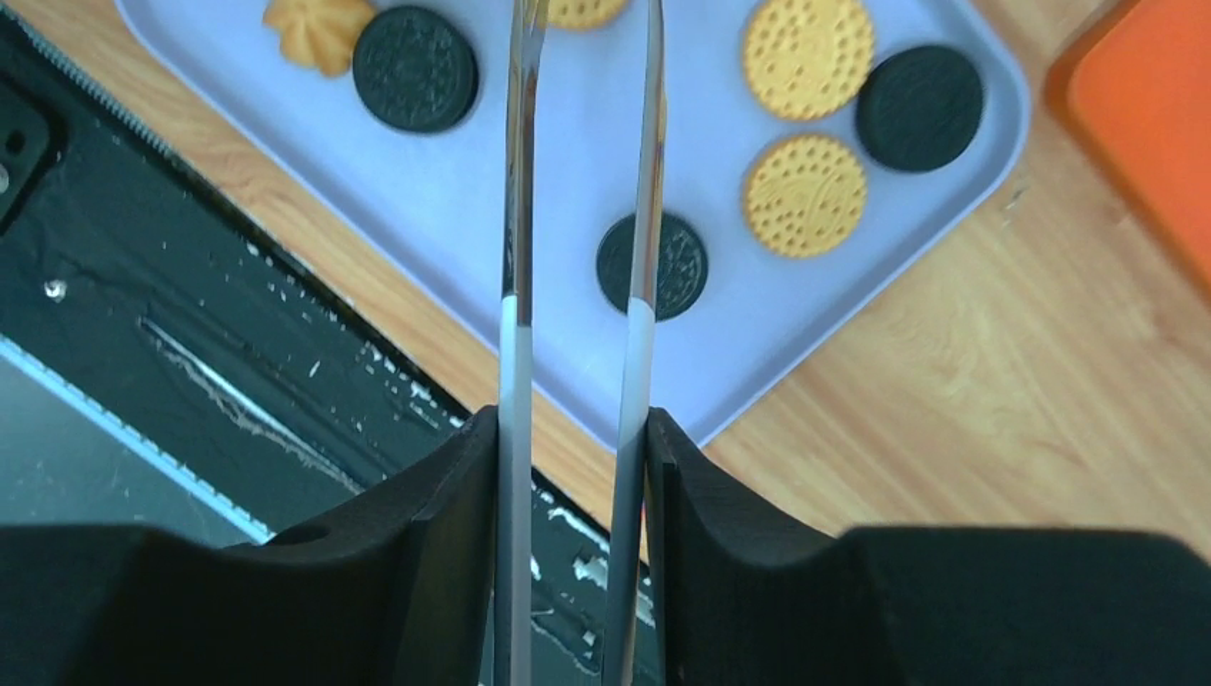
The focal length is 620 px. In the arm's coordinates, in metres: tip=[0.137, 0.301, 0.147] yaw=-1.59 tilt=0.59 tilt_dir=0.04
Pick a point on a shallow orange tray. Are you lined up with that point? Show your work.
Shallow orange tray: pixel (1128, 79)
Where the gripper would land: (599, 305)
Error right in the picture: about 0.204 m
Error up in the picture: about 0.093 m
Picture right, in the arm's axes = (cos(yaw), sin(yaw)) = (cos(-1.59), sin(-1.59)) = (-0.019, -1.000)
Picture up, in the arm's axes = (-sin(yaw), cos(yaw)) = (1.000, -0.019)
Move = error right * picture right + error up * picture up = 0.204 * (-0.019, -1.000) + 0.093 * (1.000, -0.019) = (0.089, -0.206) m
Target = tip + move = (0.137, 0.301) + (0.089, -0.206) = (0.226, 0.095) m
Length of the move = sqrt(0.089^2 + (-0.206)^2) = 0.224 m
Lined up (within 0.02 m)? 0.224 >= 0.02, so no
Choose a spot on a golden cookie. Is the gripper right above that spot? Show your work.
Golden cookie: pixel (808, 39)
Where the gripper would land: (599, 305)
Error right in the picture: about 0.078 m
Error up in the picture: about 0.106 m
Picture right, in the arm's axes = (cos(yaw), sin(yaw)) = (cos(-1.59), sin(-1.59)) = (-0.019, -1.000)
Picture up, in the arm's axes = (-sin(yaw), cos(yaw)) = (1.000, -0.019)
Move = error right * picture right + error up * picture up = 0.078 * (-0.019, -1.000) + 0.106 * (1.000, -0.019) = (0.105, -0.080) m
Target = tip + move = (0.137, 0.301) + (0.105, -0.080) = (0.242, 0.221) m
Length of the move = sqrt(0.105^2 + (-0.080)^2) = 0.132 m
Lined up (within 0.02 m)? 0.132 >= 0.02, so no
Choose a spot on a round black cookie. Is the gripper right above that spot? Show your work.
Round black cookie: pixel (923, 92)
Where the gripper would land: (599, 305)
Error right in the picture: about 0.121 m
Error up in the picture: about 0.086 m
Picture right, in the arm's axes = (cos(yaw), sin(yaw)) = (cos(-1.59), sin(-1.59)) = (-0.019, -1.000)
Picture up, in the arm's axes = (-sin(yaw), cos(yaw)) = (1.000, -0.019)
Move = error right * picture right + error up * picture up = 0.121 * (-0.019, -1.000) + 0.086 * (1.000, -0.019) = (0.084, -0.123) m
Target = tip + move = (0.137, 0.301) + (0.084, -0.123) = (0.221, 0.178) m
Length of the move = sqrt(0.084^2 + (-0.123)^2) = 0.149 m
Lined up (within 0.02 m)? 0.149 >= 0.02, so no
